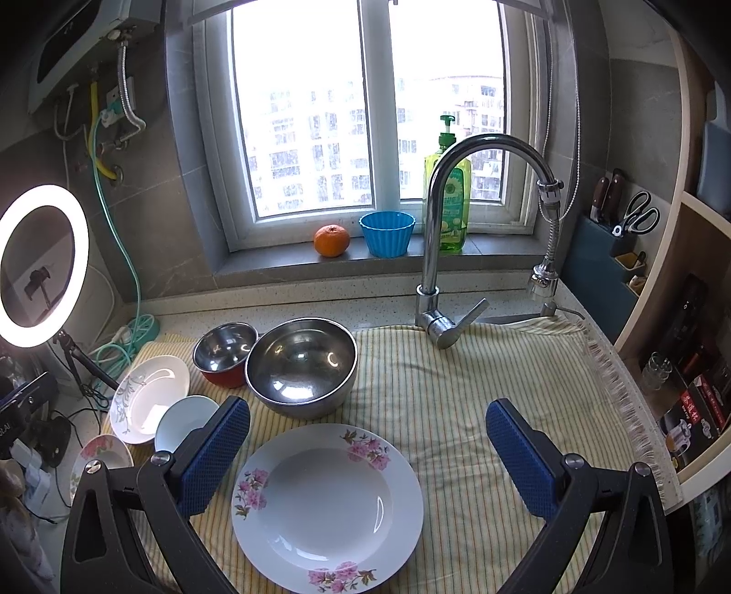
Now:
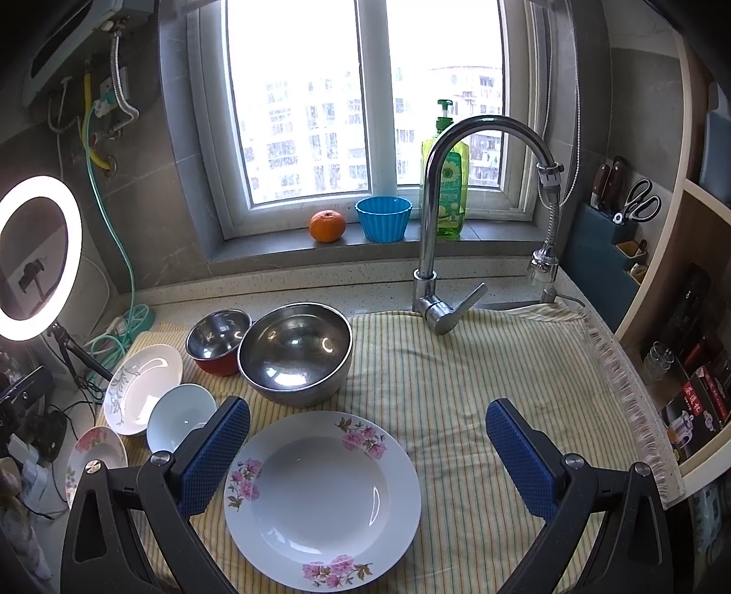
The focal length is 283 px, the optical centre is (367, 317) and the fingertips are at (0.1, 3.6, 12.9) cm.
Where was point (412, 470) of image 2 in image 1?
[414, 481]
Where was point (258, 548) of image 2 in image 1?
[264, 555]
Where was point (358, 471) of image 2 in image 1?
[362, 481]
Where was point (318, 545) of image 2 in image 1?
[323, 551]
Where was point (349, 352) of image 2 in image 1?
[354, 366]
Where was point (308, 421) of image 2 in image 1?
[314, 433]
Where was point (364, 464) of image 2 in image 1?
[368, 475]
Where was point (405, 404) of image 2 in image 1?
[408, 416]
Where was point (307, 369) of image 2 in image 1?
[312, 383]
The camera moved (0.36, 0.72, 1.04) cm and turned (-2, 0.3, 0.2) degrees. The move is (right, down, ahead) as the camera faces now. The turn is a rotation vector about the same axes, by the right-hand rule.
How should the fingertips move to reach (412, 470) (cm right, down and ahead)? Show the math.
In image 1: (414, 481)
Lens distortion: too large to triangulate
Depth ≈ 24.9 cm
Right of the camera ≈ 4.5 cm
Down from the camera ≈ 15.2 cm
From the fingertips = (right, down, depth) − fingertips = (4.5, 15.2, 24.9) − (0.1, 3.6, 12.9) = (4.4, 11.6, 12.0) cm
Between the fingers? no
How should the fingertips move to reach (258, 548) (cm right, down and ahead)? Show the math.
In image 1: (264, 555)
Lens distortion: too large to triangulate
Depth ≈ 19.4 cm
Right of the camera ≈ -10.8 cm
Down from the camera ≈ 22.9 cm
From the fingertips = (right, down, depth) − fingertips = (-10.8, 22.9, 19.4) − (0.1, 3.6, 12.9) = (-10.9, 19.3, 6.5) cm
Between the fingers? no
